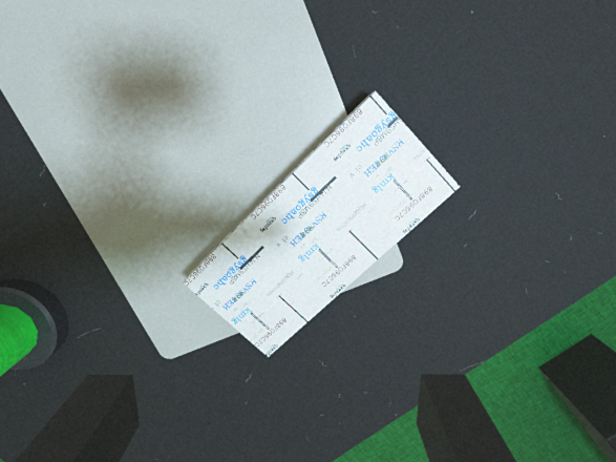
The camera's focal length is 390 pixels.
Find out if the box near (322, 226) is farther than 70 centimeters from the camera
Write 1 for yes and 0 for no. 0
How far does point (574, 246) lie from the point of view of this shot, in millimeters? Its depth is about 375 millimeters.
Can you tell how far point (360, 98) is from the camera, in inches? Depth: 13.3 inches.
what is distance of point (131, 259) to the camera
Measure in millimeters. Roughly 379 millimeters from the viewpoint.
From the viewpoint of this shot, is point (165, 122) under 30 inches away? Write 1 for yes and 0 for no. 1
